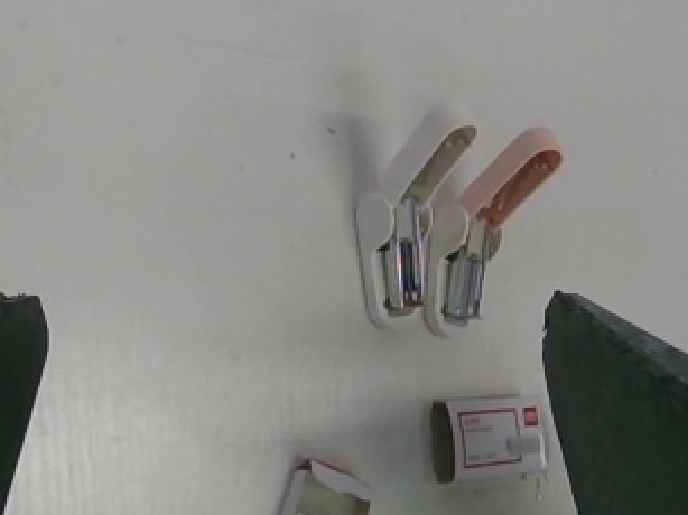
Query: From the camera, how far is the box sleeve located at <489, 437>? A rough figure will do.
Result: 18 inches
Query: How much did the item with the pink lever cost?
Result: I can't tell its price from the photo.
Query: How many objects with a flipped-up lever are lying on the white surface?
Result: There are two of them.
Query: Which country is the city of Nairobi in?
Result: Nairobi is in Kenya.
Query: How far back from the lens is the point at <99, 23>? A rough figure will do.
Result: 14 inches
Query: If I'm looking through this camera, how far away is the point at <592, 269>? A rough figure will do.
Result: 21 inches
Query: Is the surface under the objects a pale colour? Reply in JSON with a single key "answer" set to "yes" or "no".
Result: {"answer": "yes"}
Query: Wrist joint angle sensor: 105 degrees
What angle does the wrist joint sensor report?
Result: The wrist joint sensor reports 105 degrees.
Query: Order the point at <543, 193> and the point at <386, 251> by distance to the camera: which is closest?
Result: the point at <386, 251>
